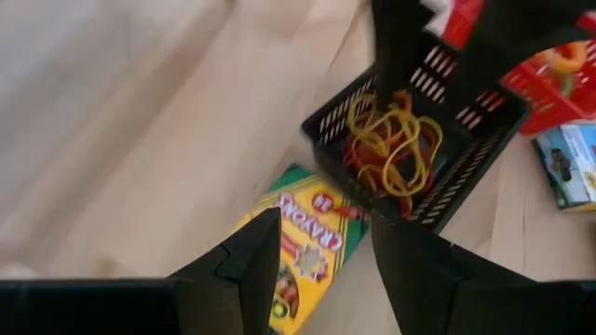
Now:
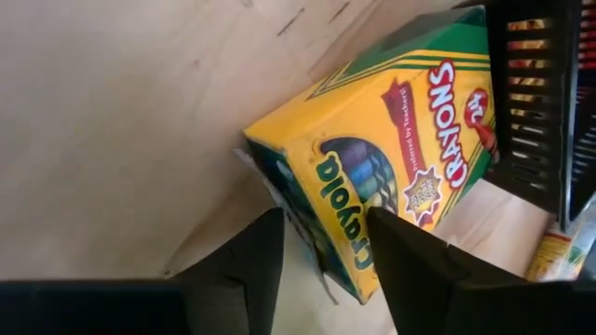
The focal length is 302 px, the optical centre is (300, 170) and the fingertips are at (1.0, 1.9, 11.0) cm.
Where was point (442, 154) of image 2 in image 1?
[311, 235]
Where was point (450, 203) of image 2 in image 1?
[338, 261]
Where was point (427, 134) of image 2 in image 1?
[292, 231]
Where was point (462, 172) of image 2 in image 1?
[337, 239]
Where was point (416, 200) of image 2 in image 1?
[306, 267]
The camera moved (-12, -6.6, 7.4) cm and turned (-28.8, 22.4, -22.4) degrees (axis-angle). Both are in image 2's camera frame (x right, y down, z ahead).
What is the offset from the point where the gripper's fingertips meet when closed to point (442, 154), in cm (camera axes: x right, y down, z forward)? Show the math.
Same point in image 1: (311, 235)
Lens distortion: small
Without the rotation = (311, 235) rotated by (28.8, -22.4, 22.4) degrees = (191, 54)
Shift in x = 191 - 442 = -251 px
Pixels from centre = 191 - 300 = -109 px
Depth = (focal length * move right - pixels from centre * move ahead) / shift = (302 * (-12) - (-109) * 7.4) / (-251) = (-3624 - (-806.6)) / (-251) = -2817.4 / (-251) = 11.2 cm
Right of the camera = (x - centre x) * depth / focal length = (442 - 300) * 11.2 / 302 = 5.3 cm
Down from the camera = (y - centre y) * depth / focal length = (154 - 170) * 11.2 / 302 = -0.6 cm
From the fingertips = (right, down, depth) - fingertips = (5.3, -0.6, 11.2) - (1.0, 1.9, 11.0) = (4.3, -2.5, 0.2) cm
Would closing now pinch that exact spot? no
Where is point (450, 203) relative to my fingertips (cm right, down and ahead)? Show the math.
Same point in image 1: (338, 261)
Lens distortion: small
Without the rotation = (338, 261) rotated by (28.8, -22.4, 22.4) degrees = (211, 92)
Shift in x = 211 - 450 = -239 px
Pixels from centre = 211 - 300 = -89 px
Depth = (focal length * move right - pixels from centre * move ahead) / shift = (302 * (-12) - (-89) * 7.4) / (-239) = (-3624 - (-658.6)) / (-239) = -2965.4 / (-239) = 12.4 cm
Right of the camera = (x - centre x) * depth / focal length = (450 - 300) * 12.4 / 302 = 6.2 cm
Down from the camera = (y - centre y) * depth / focal length = (203 - 170) * 12.4 / 302 = 1.4 cm
From the fingertips = (right, down, depth) - fingertips = (6.2, 1.4, 12.4) - (1.0, 1.9, 11.0) = (5.2, -0.5, 1.4) cm
Would closing now pinch that exact spot? no
